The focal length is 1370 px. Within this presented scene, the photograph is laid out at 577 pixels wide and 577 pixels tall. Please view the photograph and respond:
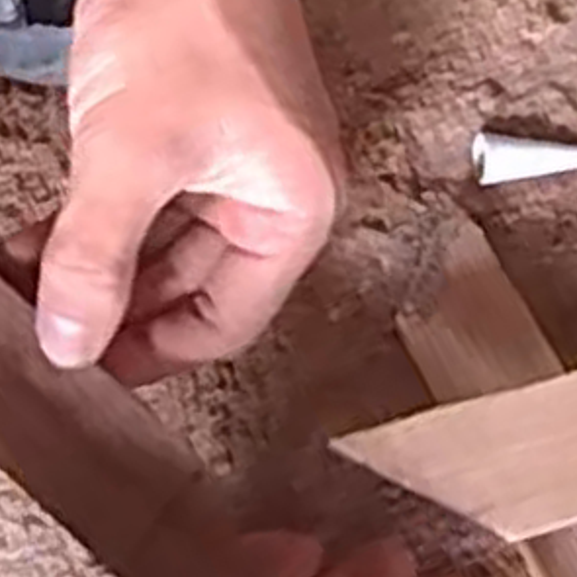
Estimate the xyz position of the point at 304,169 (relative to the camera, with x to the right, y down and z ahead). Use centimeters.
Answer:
(0.4, -3.1, 35.2)

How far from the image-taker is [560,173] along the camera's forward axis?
426mm

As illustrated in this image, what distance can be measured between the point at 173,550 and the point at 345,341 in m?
0.095

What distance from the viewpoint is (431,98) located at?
1.432ft

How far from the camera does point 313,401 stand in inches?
15.83

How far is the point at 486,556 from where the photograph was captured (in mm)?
389

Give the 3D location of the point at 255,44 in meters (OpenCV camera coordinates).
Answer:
(-0.008, -0.061, 0.339)

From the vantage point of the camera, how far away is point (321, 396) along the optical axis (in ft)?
1.316

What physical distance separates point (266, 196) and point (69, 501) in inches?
3.64

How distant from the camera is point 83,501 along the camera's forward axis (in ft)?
1.143

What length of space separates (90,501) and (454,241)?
135 millimetres

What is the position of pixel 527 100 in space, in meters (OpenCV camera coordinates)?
(0.076, -0.060, 0.436)

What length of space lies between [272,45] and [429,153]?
0.104 m

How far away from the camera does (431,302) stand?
40.2cm

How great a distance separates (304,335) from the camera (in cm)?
41.2

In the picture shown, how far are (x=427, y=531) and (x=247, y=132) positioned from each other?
0.431ft

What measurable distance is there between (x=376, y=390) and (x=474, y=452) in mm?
65

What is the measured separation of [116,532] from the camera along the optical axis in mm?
346
